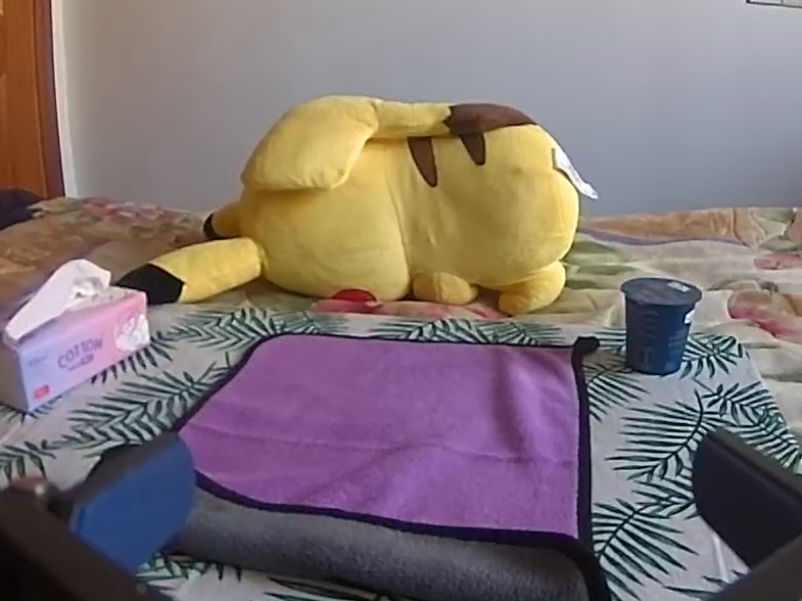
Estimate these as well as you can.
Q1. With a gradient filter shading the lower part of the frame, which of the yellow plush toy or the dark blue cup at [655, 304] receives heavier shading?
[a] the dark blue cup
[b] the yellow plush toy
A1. a

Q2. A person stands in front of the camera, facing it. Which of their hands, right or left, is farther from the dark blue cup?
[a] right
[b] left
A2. a

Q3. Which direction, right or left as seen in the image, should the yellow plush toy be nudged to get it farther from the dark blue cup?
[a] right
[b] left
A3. b

